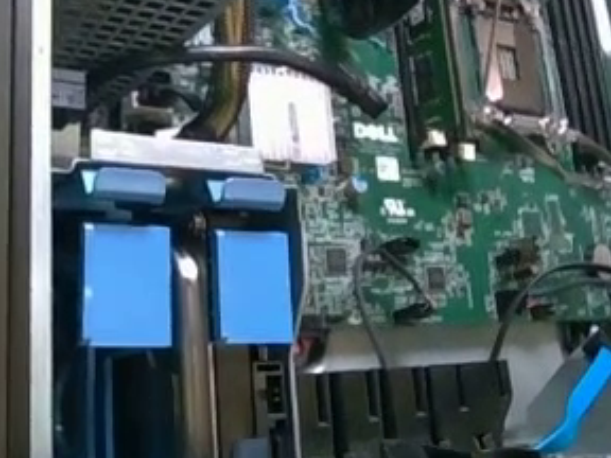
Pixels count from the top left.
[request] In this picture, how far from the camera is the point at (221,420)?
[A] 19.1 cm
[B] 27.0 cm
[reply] [A]
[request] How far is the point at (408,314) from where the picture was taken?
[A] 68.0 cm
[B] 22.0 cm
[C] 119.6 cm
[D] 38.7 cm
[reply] [D]
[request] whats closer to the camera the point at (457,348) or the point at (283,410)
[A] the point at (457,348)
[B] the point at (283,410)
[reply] [B]
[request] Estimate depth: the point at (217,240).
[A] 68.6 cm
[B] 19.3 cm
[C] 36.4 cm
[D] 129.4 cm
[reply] [B]
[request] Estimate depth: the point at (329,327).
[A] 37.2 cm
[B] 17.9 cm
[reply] [A]
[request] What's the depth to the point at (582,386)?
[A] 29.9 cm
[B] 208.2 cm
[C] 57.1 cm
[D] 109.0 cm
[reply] [A]
